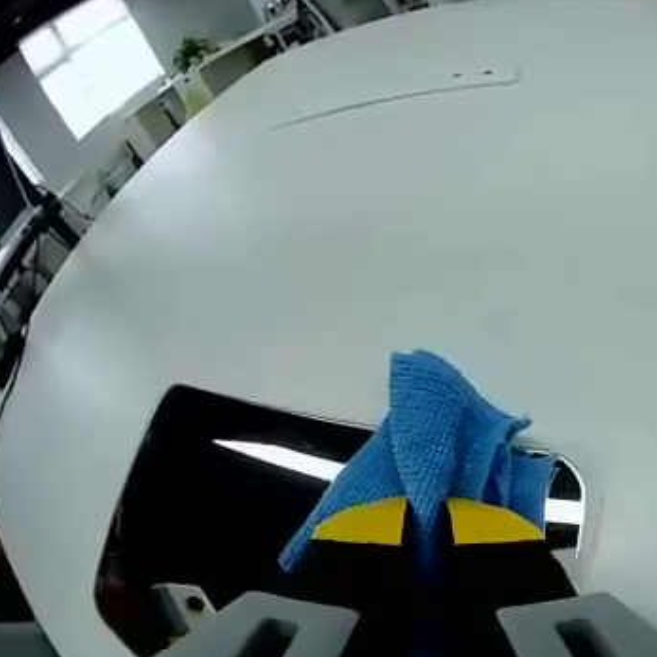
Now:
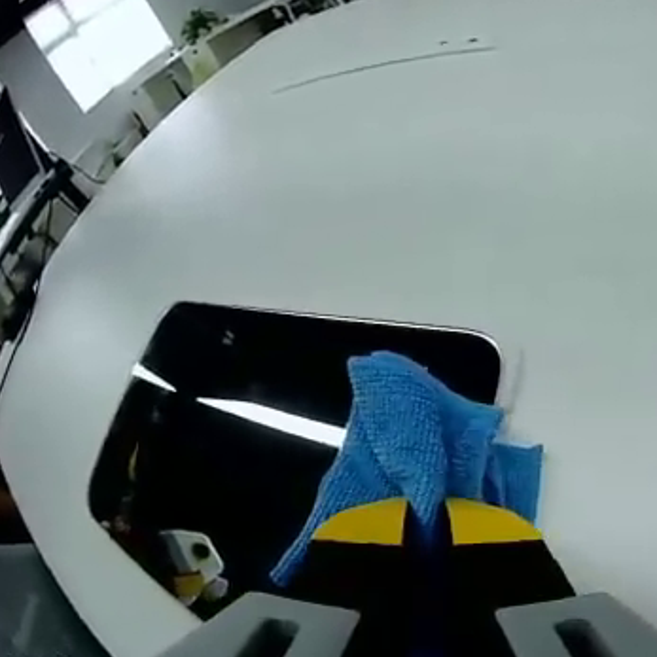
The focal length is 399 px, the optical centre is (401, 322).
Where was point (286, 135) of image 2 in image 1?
[289, 174]
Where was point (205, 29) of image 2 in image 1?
[197, 57]
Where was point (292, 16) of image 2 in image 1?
[283, 44]
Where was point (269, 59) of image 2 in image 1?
[266, 92]
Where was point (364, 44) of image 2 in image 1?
[364, 76]
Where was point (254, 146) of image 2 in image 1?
[254, 186]
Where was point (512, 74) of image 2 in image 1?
[526, 110]
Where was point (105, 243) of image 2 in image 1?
[98, 284]
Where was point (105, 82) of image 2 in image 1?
[98, 109]
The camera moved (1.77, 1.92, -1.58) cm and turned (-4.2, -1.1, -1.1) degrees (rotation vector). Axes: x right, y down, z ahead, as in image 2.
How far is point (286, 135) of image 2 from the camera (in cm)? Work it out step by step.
Match in image 1: (289, 174)
Lens distortion: too large to triangulate
Depth by eye: about 35.5 cm
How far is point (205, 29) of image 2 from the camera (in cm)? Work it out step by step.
Match in image 1: (197, 57)
Lens distortion: too large to triangulate
Depth by eye: about 299.8 cm
